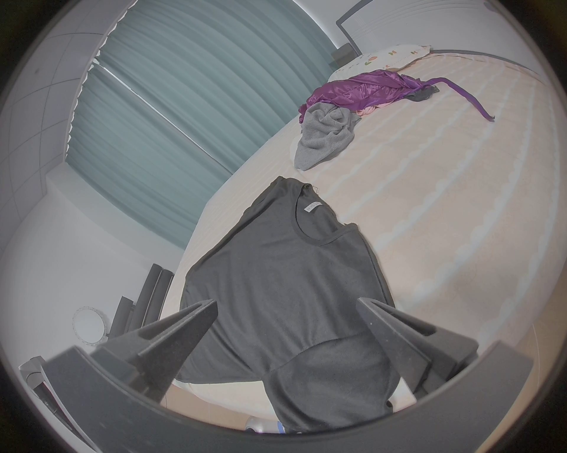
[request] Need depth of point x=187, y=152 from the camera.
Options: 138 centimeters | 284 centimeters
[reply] 138 centimeters
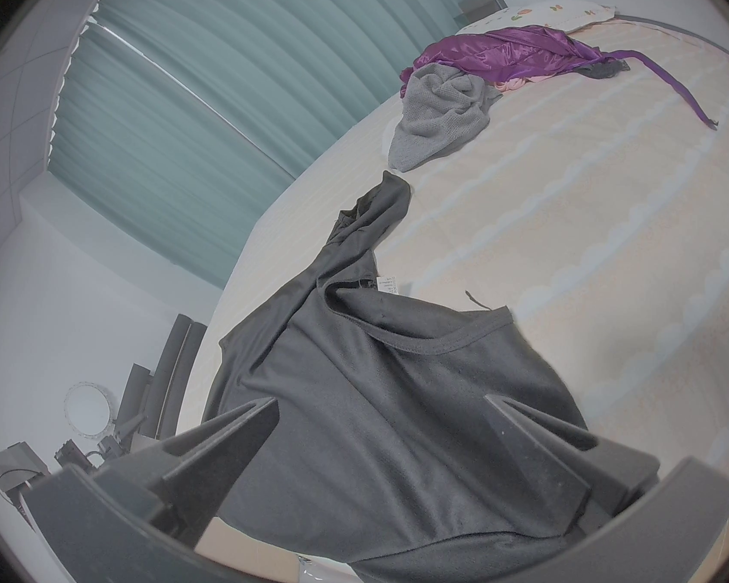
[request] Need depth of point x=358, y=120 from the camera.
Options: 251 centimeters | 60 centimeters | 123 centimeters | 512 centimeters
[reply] 123 centimeters
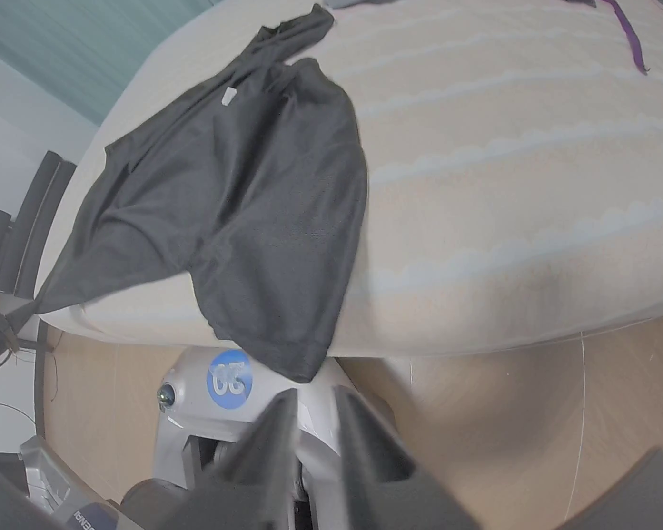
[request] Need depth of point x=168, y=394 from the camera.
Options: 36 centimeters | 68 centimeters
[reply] 36 centimeters
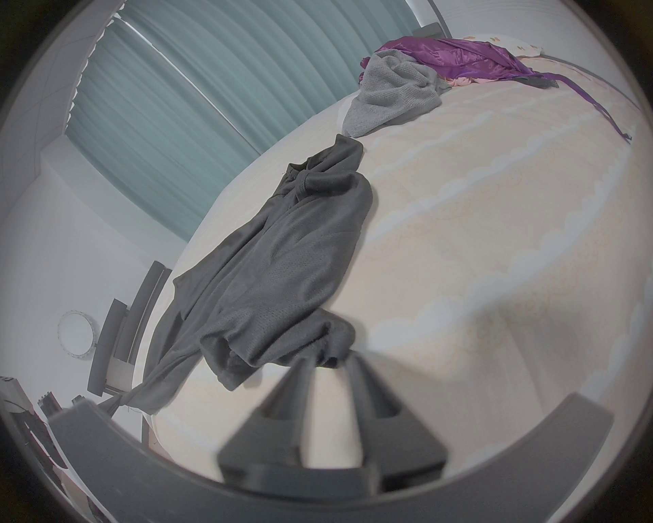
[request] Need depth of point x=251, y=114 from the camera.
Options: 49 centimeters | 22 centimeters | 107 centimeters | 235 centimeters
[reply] 107 centimeters
